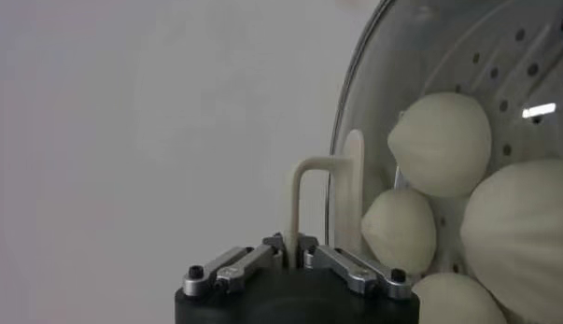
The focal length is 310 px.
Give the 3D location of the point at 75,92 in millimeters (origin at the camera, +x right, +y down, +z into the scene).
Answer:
(-312, -104, 455)

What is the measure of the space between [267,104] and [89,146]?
275mm

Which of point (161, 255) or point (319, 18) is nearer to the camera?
point (161, 255)

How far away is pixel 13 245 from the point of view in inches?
16.87

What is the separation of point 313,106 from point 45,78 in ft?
1.338

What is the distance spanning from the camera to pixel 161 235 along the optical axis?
0.449 meters

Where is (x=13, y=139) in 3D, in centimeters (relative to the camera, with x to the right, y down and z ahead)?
(-39.4, -3.3, 44.1)

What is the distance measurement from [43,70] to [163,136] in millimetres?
206

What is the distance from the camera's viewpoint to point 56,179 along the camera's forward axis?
17.45 inches

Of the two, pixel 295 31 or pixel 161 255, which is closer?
pixel 161 255

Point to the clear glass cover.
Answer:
(370, 93)

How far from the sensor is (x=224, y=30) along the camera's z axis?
48.3cm

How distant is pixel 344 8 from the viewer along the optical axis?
50.4cm

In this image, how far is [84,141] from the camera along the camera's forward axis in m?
0.452

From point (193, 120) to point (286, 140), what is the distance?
14.5 centimetres

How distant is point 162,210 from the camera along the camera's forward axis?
1.486 ft

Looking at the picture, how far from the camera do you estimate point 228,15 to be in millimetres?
485
